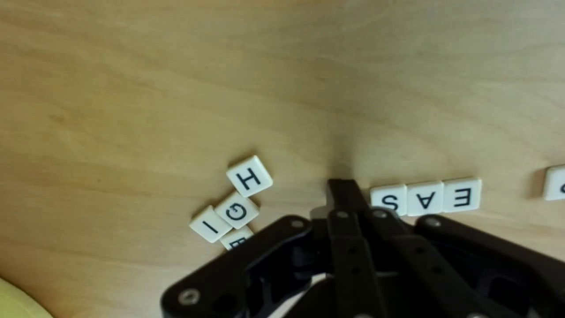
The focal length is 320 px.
| distance from camera to point <351, 152> | 16.5 centimeters |
| distance from camera to the desk at <176, 97> | 15.3 centimeters |
| distance from camera to point <441, 137> | 16.0 centimeters |
| distance from camera to point <224, 240> | 18.9 centimeters |
| distance from camera to point <145, 293> | 22.0 centimeters |
| distance from camera to point <474, 37> | 13.7 centimeters |
| line length point <263, 292> to the desk at <176, 97> | 9.8 centimeters |
| d(point <145, 293>, point <441, 137>) | 20.8 centimeters |
